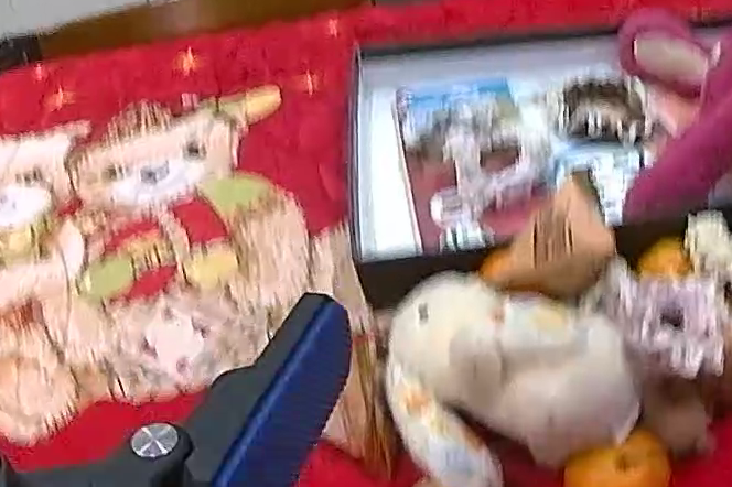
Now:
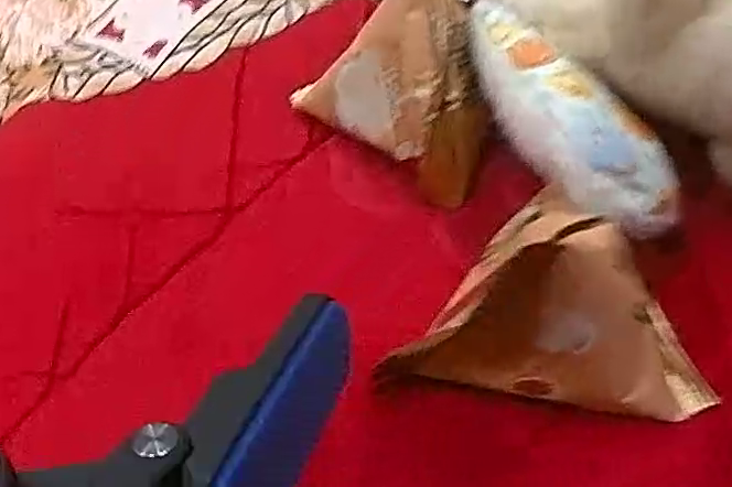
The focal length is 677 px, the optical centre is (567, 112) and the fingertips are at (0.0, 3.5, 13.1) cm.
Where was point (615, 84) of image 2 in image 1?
[468, 416]
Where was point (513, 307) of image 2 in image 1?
out of view
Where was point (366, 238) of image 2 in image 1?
out of view
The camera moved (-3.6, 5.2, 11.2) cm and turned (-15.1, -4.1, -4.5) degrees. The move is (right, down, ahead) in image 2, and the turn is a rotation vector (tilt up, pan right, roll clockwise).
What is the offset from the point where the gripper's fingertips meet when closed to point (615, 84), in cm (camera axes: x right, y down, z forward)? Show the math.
Same point in image 1: (468, 416)
Lens distortion: too large to triangulate
Depth ≈ 14.2 cm
Right of the camera = (x - centre x) × depth / focal length = (615 - 567) × 14.2 / 677 = 1.0 cm
Down from the camera = (y - centre y) × depth / focal length = (84 - 112) × 14.2 / 677 = -0.6 cm
Offset = (right, down, depth) - fingertips = (1.0, -0.6, 14.2) - (0.0, 3.5, 13.1) = (1.0, -4.1, 1.1) cm
Between the fingers? no
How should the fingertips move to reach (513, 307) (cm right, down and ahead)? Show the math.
Same point in image 1: out of view, so can't triangulate
Depth ≈ 11.1 cm
Right of the camera = (x - centre x) × depth / focal length = (513 - 567) × 11.1 / 677 = -0.9 cm
Down from the camera = (y - centre y) × depth / focal length = (307 - 112) × 11.1 / 677 = 3.2 cm
Offset = (right, down, depth) - fingertips = (-0.9, 3.2, 11.1) - (0.0, 3.5, 13.1) = (-0.9, -0.3, -2.0) cm
Between the fingers? yes
